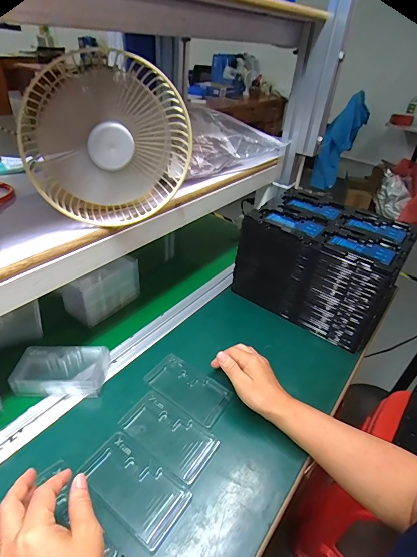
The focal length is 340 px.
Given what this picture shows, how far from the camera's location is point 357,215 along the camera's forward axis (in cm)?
67.1

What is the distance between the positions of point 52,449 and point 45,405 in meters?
0.073

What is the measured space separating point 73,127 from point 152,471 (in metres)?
0.427

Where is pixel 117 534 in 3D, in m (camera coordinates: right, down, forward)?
(-0.099, 0.277, 0.366)

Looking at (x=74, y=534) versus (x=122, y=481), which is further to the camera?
(x=122, y=481)

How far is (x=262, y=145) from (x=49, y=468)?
0.645 metres

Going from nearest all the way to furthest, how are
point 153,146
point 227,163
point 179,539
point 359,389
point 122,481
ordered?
point 179,539, point 122,481, point 153,146, point 227,163, point 359,389

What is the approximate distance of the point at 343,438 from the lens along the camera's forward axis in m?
0.434

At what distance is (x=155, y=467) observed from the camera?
0.421 metres

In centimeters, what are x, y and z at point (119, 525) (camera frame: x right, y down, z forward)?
(-9.8, 27.3, 37.2)

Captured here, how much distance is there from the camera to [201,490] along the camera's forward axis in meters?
0.410

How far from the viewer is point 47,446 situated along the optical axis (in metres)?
0.438

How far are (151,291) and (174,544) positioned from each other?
33.53 inches

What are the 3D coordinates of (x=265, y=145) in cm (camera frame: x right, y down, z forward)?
(11.6, -27.0, 68.6)

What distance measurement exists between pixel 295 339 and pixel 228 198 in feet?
0.987

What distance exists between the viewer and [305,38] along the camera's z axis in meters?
0.631

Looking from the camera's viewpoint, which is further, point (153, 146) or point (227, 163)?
point (227, 163)

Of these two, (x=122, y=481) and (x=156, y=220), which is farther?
(x=156, y=220)

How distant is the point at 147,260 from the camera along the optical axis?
1.137 metres

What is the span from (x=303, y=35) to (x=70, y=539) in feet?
2.674

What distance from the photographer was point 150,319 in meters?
1.171

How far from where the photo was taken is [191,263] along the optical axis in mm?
1145

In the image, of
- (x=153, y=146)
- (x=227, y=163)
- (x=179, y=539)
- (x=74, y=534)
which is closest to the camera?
(x=74, y=534)
